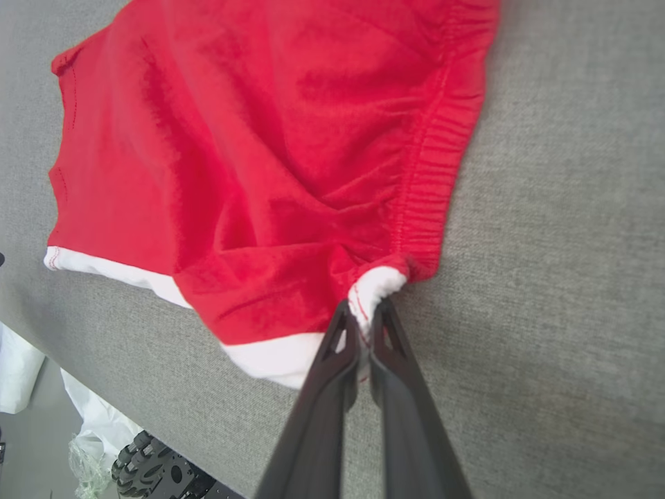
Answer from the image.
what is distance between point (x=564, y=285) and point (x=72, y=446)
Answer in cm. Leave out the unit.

114.4

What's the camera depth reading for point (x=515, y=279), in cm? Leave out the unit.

10.8

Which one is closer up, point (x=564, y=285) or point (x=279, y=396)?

point (x=564, y=285)

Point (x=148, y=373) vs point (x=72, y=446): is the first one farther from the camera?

no

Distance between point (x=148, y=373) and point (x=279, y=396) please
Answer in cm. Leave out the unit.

11.4

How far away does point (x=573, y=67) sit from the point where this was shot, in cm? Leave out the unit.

10.3

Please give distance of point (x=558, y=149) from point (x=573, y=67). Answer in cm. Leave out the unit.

2.5

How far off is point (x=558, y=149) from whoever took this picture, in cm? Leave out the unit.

10.4

